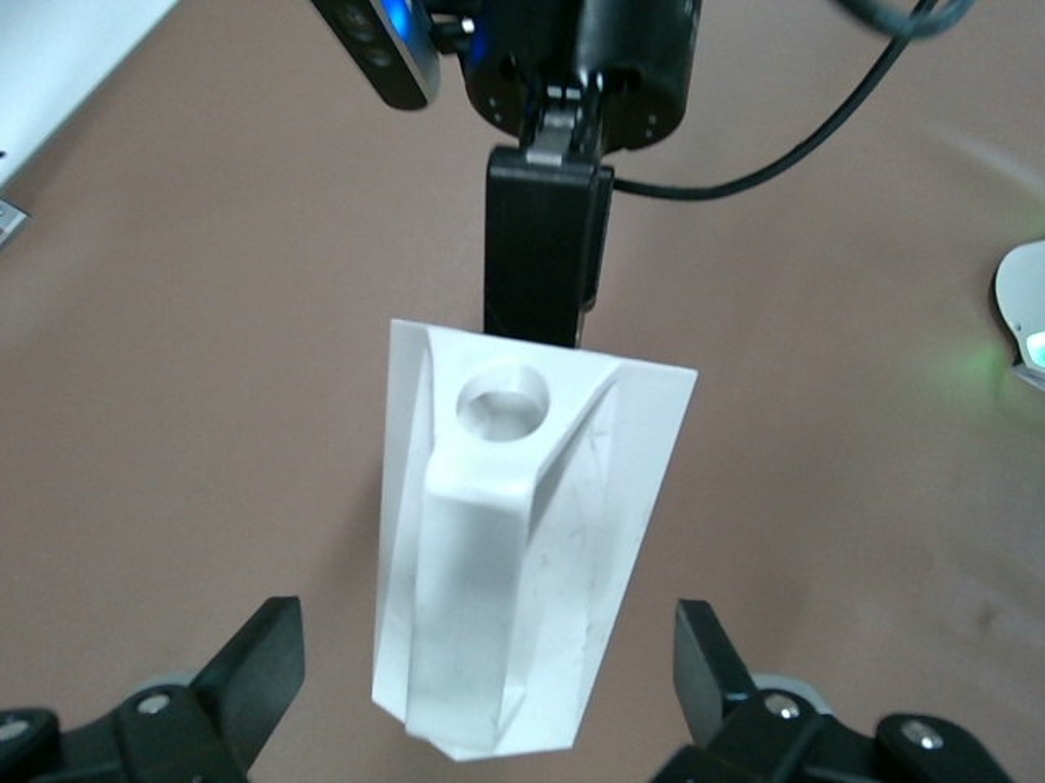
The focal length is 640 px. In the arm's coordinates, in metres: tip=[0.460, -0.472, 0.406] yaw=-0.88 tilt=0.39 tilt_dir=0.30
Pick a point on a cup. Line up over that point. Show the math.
Cup: at (523, 555)
Where the gripper would land: (482, 632)
Gap right in the image ≈ 0.010 m
Gap up in the image ≈ 0.022 m
Image right, in the arm's axes = (cos(yaw), sin(yaw)) = (cos(-0.88), sin(-0.88)) = (0.637, -0.771)
Image up, in the arm's axes = (-sin(yaw), cos(yaw)) = (0.771, 0.637)
Move = gap right * image right + gap up * image up = 0.010 * (0.637, -0.771) + 0.022 * (0.771, 0.637) = (0.023, 0.006) m
Goal = tip + move = (0.460, -0.472) + (0.023, 0.006) = (0.483, -0.466) m
Distance to move = sqrt(0.023^2 + 0.006^2) = 0.024 m
Lined up already (within 0.02 m)? 0.024 >= 0.02, so no
